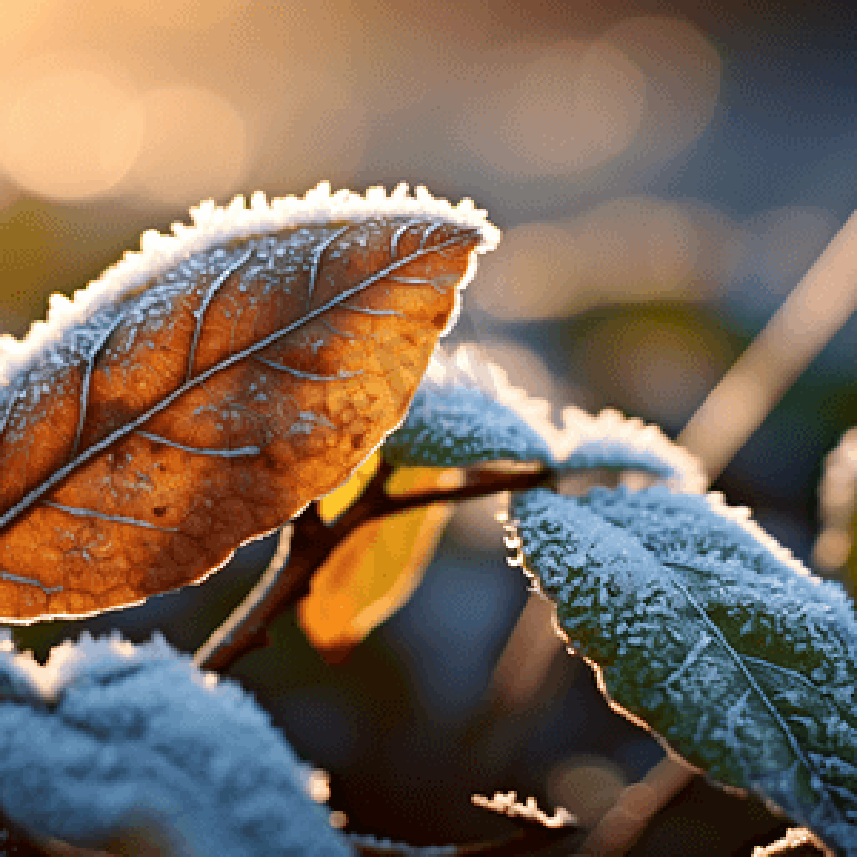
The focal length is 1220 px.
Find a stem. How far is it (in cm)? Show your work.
Pixel: (324, 544)
Opposite edges: (195, 658), (544, 469)
Size in the image = sqrt((544 - 195)^2 + (658 - 469)^2) = 397 px
Actual size ≈ 3.2 cm
Depth = focal length * actual size / size in the image = 1220 * 3.2 / 397 = 9.8 cm
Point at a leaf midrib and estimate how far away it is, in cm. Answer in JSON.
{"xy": [132, 424], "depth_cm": 8.2}
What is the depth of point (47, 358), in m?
0.083
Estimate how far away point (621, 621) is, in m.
0.076
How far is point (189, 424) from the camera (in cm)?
8.1
